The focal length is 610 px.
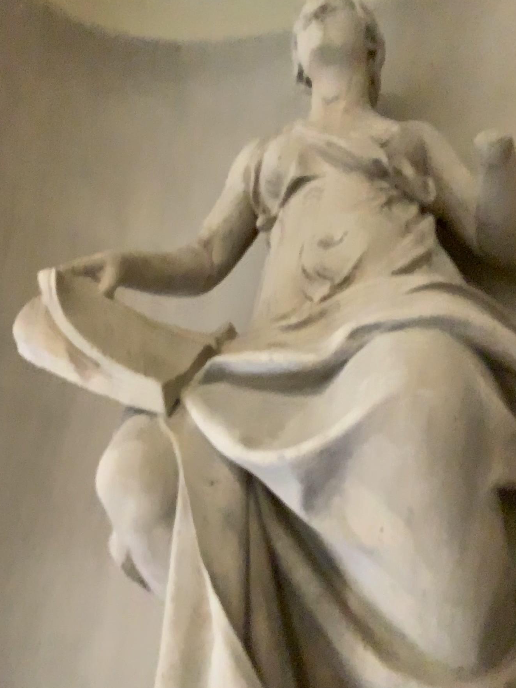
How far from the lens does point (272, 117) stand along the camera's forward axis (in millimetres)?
3253

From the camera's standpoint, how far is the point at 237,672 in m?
1.07

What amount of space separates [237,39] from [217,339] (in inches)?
98.9

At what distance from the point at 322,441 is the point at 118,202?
2.30 m

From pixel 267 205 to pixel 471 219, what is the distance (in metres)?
0.72

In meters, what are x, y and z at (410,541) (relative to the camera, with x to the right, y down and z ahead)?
(0.26, 0.33, 1.04)

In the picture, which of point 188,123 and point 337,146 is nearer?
point 337,146

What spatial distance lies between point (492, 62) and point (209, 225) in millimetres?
1475

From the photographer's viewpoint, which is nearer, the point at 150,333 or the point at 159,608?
the point at 159,608

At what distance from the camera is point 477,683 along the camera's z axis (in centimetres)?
106

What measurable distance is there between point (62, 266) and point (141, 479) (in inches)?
26.5

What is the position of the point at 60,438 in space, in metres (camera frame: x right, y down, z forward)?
(-0.81, 0.39, 2.52)

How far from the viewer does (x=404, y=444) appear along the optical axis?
1.02 m

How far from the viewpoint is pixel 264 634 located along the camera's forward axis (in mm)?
1149

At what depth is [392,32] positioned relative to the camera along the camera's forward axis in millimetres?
3151

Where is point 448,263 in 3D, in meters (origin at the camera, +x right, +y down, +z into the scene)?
(0.56, -0.24, 1.82)

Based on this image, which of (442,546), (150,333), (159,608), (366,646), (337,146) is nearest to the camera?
(442,546)

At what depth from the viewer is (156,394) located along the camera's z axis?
1.41 meters

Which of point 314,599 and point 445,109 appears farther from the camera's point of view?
point 445,109

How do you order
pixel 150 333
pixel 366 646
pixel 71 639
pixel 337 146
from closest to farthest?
pixel 366 646 → pixel 150 333 → pixel 337 146 → pixel 71 639

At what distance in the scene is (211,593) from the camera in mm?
1153

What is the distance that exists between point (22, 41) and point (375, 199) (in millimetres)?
2175

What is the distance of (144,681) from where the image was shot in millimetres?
2231
